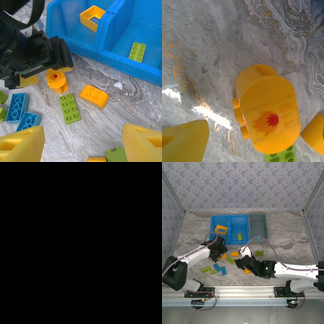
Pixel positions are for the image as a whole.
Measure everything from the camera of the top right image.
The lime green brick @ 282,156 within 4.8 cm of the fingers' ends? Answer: no
